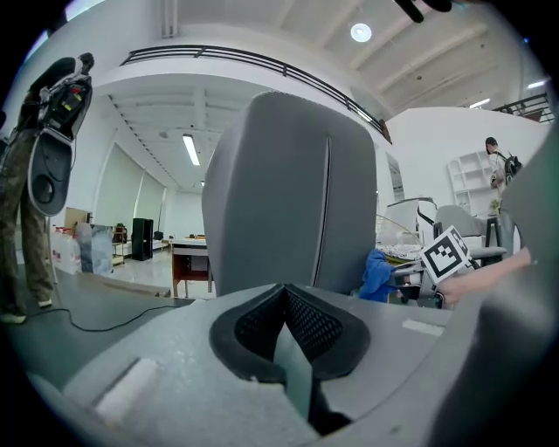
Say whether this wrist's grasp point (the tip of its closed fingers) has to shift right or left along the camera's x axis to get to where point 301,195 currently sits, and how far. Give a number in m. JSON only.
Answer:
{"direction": "right", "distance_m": 0.024}

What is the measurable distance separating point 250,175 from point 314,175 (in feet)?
0.347

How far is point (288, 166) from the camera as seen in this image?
0.642ft

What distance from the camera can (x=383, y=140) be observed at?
2.333 metres

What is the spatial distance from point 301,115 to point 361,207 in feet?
0.708

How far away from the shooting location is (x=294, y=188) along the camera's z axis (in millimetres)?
203

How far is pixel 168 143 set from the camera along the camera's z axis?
7.842ft

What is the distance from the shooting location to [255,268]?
201 mm

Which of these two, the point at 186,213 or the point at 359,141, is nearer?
the point at 359,141

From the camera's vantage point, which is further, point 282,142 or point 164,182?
point 164,182

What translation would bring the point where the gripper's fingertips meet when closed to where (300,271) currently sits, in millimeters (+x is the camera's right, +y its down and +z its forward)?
(25, 39, 118)

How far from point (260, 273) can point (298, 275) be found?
69mm

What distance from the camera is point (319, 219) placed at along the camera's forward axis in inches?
8.87

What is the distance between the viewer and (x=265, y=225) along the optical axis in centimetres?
19.7

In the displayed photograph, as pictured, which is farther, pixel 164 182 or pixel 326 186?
pixel 164 182

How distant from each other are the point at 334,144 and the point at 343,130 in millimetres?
48

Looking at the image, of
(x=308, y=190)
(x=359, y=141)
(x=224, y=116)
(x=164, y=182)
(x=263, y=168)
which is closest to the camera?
(x=263, y=168)

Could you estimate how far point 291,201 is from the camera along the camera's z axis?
0.671 feet

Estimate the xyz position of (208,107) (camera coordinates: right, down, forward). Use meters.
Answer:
(-1.263, -1.947, 1.673)

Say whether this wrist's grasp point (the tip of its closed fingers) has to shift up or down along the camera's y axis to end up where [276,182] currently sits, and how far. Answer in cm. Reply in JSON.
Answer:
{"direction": "up", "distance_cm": 11.1}

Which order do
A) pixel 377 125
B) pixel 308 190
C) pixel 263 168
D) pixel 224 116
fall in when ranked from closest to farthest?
pixel 263 168 → pixel 308 190 → pixel 224 116 → pixel 377 125

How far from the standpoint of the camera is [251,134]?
174mm

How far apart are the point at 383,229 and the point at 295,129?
160.4cm

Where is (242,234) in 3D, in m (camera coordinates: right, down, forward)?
(-0.058, 0.020, 0.188)

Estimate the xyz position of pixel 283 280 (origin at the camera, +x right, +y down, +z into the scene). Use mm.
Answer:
(3, 105, 220)

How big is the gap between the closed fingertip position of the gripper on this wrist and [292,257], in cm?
11.0

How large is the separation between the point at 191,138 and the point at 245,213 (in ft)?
9.552
